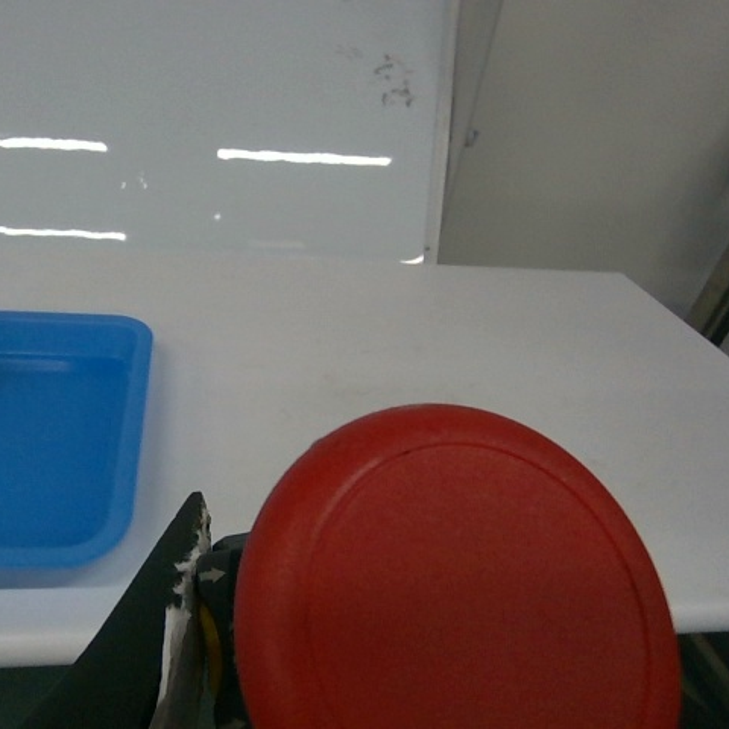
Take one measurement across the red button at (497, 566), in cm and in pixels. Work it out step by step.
Real size ≈ 4.4 cm
Edges: (240, 566), (653, 566)
Apparent size = 653 - 240 = 413 px
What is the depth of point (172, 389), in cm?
51.0
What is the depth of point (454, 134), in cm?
75.5
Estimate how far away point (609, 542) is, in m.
0.07
